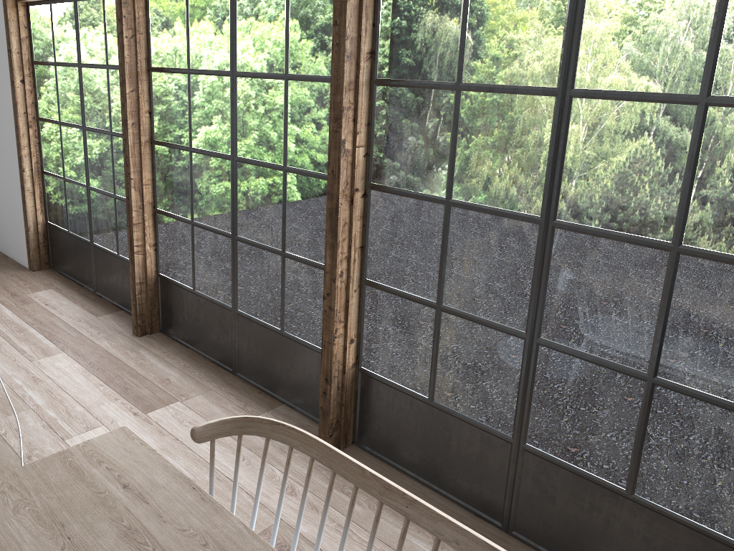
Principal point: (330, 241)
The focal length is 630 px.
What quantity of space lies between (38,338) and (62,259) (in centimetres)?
128

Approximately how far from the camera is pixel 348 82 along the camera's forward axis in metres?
2.54

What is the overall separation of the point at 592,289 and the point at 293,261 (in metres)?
1.49

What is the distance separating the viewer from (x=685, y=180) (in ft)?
6.04

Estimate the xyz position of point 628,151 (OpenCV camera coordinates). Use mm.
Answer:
(915, -277, 1943)

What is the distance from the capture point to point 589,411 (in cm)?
218

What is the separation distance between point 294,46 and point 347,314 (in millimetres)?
1242

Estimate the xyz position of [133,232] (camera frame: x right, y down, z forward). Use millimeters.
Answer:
(-1236, -59, 3976)

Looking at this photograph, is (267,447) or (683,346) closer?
(267,447)

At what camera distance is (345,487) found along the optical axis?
2.75 m

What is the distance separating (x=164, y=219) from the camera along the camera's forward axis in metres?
3.97

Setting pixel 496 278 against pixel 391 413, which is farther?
pixel 391 413

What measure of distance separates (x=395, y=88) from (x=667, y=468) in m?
1.65

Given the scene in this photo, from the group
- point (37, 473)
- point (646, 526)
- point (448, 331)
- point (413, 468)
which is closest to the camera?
point (37, 473)

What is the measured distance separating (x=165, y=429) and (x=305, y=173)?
4.73 feet

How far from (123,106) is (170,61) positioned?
42cm

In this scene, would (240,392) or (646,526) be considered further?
(240,392)

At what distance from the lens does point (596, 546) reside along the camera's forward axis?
2.24 m

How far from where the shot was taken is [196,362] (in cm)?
384

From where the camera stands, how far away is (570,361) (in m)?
2.20

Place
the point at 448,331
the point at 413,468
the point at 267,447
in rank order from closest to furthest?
1. the point at 267,447
2. the point at 448,331
3. the point at 413,468

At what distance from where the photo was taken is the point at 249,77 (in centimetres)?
316

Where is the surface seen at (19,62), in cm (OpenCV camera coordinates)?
(-243, -140, 494)
